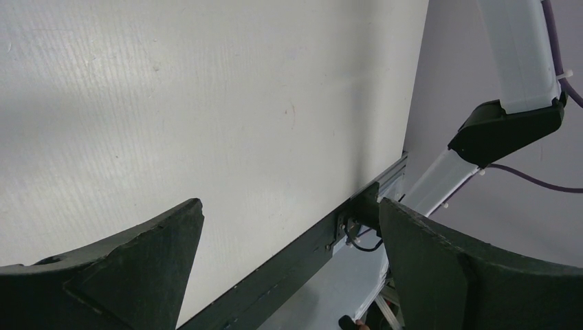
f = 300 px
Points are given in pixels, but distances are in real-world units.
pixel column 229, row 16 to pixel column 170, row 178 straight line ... 17.1 cm
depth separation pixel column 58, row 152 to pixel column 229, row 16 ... 7.6 cm
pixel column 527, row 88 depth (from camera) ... 36.5 cm
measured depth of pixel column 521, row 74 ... 36.2 cm
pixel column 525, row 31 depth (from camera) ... 33.9 cm
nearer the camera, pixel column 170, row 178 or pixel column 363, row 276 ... Pixel column 170, row 178
